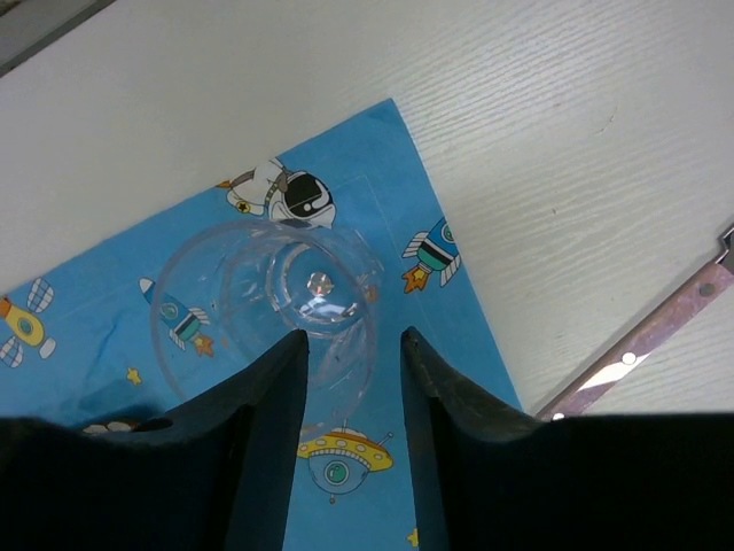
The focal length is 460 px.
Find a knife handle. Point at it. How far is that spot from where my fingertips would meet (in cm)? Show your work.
Where the fingertips would meet: at (353, 337), depth: about 14.9 cm
Knife handle: at (712, 280), depth: about 21.5 cm
Ahead = object depth - fingertip depth = 21.5 - 14.9 = 6.6 cm
Right of the fingertips: about 17.0 cm
Down from the fingertips: about -1.8 cm
Total distance = sqrt(ahead^2 + right^2 + down^2) = sqrt(6.6^2 + 17.0^2 + (-1.8)^2) = 18.3 cm
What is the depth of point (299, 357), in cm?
13.2
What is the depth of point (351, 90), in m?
0.223
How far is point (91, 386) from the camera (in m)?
0.281
